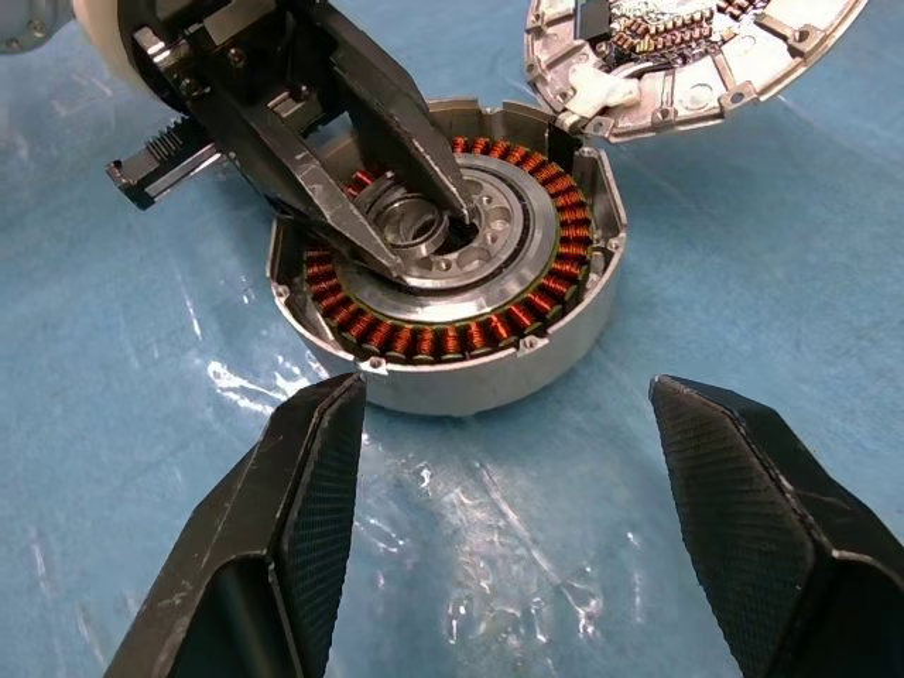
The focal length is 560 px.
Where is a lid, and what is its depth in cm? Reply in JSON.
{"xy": [626, 69], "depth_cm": 14.8}
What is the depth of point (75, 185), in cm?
23.7
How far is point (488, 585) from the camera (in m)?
0.13
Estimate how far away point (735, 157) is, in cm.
19.1
